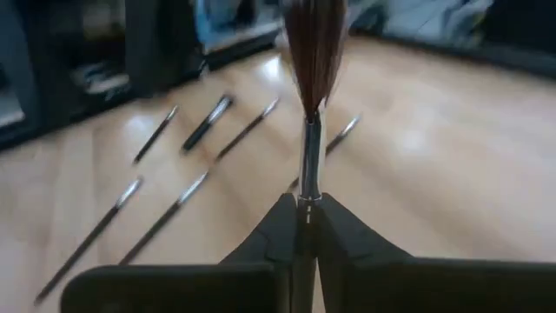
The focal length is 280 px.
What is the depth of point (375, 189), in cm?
25.9
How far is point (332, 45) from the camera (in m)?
0.08
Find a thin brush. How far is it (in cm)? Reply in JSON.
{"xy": [346, 130], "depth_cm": 33.6}
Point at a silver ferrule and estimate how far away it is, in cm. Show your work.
Location: (314, 146)
Edge pixels: (309, 200), (316, 112)
Span in the image = √((316 - 309)² + (200 - 112)²) = 88 px
Physical span ≈ 3.0 cm
Distance = focal length · physical span / span in the image = 280 · 3.0 / 88 = 9.5 cm
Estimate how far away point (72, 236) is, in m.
0.28
